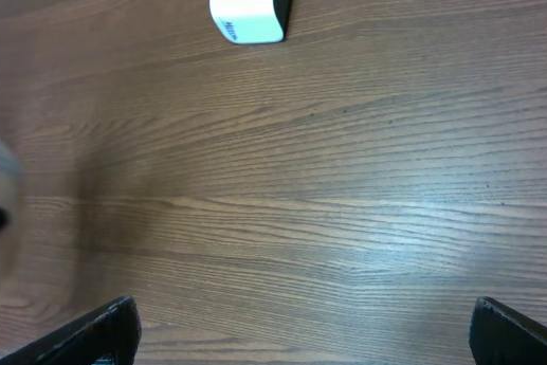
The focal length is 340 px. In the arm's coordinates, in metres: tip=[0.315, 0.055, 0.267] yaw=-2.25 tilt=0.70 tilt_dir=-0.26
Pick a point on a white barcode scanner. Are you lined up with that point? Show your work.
White barcode scanner: pixel (250, 20)
Going straight down, the gripper lands at: (390, 273)
Offset right in the image ≈ -0.153 m
Offset up in the image ≈ 0.302 m
Image right, in the arm's axes = (cos(yaw), sin(yaw)) = (cos(-2.25), sin(-2.25)) = (-0.628, -0.778)
Image up, in the arm's axes = (-sin(yaw), cos(yaw)) = (0.778, -0.628)
Move = offset right · image right + offset up · image up = -0.153 · (-0.628, -0.778) + 0.302 · (0.778, -0.628) = (0.331, -0.071) m
New position = tip + move = (0.315, 0.055) + (0.331, -0.071) = (0.646, -0.016) m
Length of the move = √(0.331² + (-0.071)²) = 0.339 m
Lined up (within 0.02 m)? 0.339 ≥ 0.02, so no
